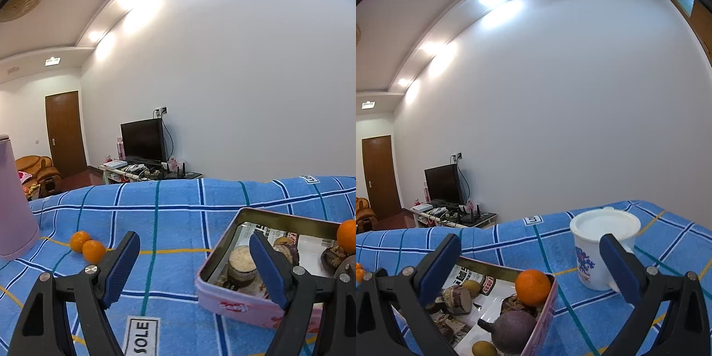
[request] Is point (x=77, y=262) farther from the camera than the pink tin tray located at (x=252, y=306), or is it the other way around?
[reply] point (x=77, y=262)
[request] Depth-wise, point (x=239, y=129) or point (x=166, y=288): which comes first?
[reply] point (x=166, y=288)
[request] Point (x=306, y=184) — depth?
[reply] 27.2cm
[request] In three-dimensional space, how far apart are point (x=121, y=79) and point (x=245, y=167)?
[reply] 209.2cm
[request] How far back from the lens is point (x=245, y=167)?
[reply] 130.8cm
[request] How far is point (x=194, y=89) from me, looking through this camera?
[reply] 142.4cm
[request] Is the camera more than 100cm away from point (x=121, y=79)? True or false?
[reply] true
